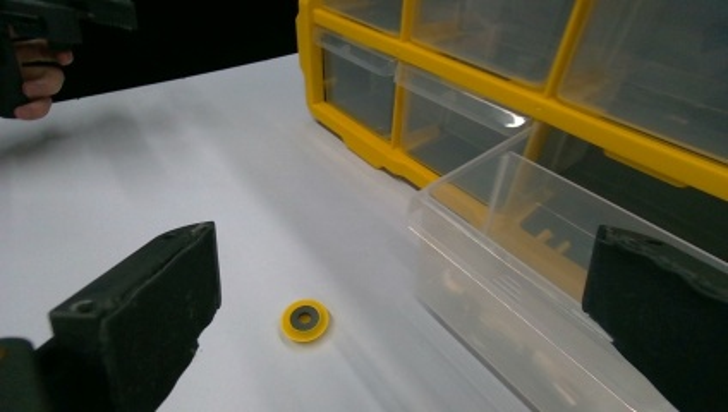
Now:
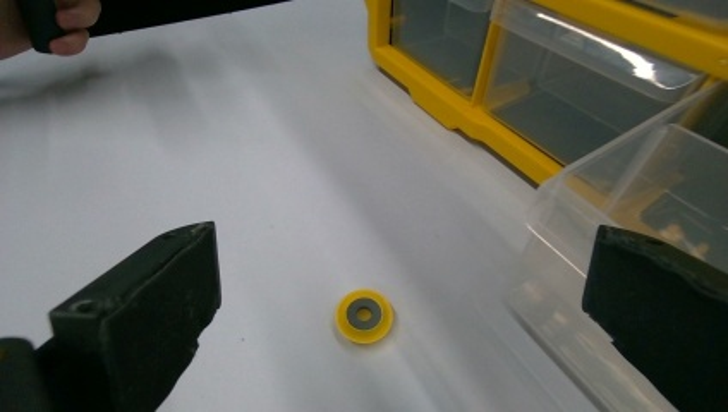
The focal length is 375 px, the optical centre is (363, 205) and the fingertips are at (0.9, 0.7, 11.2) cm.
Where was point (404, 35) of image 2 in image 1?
[336, 93]
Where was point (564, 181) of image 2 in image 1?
[429, 191]
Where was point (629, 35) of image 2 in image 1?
[485, 92]
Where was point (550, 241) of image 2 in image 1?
[433, 243]
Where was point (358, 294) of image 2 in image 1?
[300, 303]
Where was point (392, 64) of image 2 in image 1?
[327, 117]
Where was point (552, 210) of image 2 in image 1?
[428, 216]
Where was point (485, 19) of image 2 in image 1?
[391, 81]
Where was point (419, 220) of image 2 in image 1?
[351, 242]
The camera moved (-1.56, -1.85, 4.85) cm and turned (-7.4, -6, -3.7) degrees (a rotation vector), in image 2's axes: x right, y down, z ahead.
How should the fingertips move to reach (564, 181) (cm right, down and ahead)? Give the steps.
In image 1: (429, 191)
Lens distortion: small
With the camera's turn undone = (429, 191) rotated by (7.4, 6, 3.7) degrees = (474, 147)
Parallax in x = 474 - 564 = -90 px
Pixels from centre = 474 - 363 = 111 px
Depth = (focal length * move right - pixels from centre * move ahead) / parallax = (375 * (-1.56) - 111 * 4.85) / (-90) = (-585 - 538.35) / (-90) = -1123.35 / (-90) = 12.5 cm
Right of the camera = (x - centre x) * depth / focal length = (564 - 363) * 12.5 / 375 = 6.7 cm
Down from the camera = (y - centre y) * depth / focal length = (181 - 205) * 12.5 / 375 = -0.8 cm
Offset = (right, down, depth) - fingertips = (6.7, -0.8, 12.5) - (0.9, 0.7, 11.2) = (5.8, -1.5, 1.3) cm
Between the fingers? no
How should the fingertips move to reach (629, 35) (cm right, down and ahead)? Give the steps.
In image 1: (485, 92)
Lens distortion: small
With the camera's turn undone = (485, 92) rotated by (7.4, 6, 3.7) degrees = (547, 41)
Parallax in x = 547 - 629 = -82 px
Pixels from centre = 547 - 363 = 184 px
Depth = (focal length * move right - pixels from centre * move ahead) / parallax = (375 * (-1.56) - 184 * 4.85) / (-82) = (-585 - 892.4) / (-82) = -1477.4 / (-82) = 18.0 cm
Right of the camera ~ 12.9 cm
Down from the camera ~ -8.3 cm
Offset = (right, down, depth) - fingertips = (12.9, -8.3, 18.0) - (0.9, 0.7, 11.2) = (12.0, -9.0, 6.8) cm
Between the fingers? no
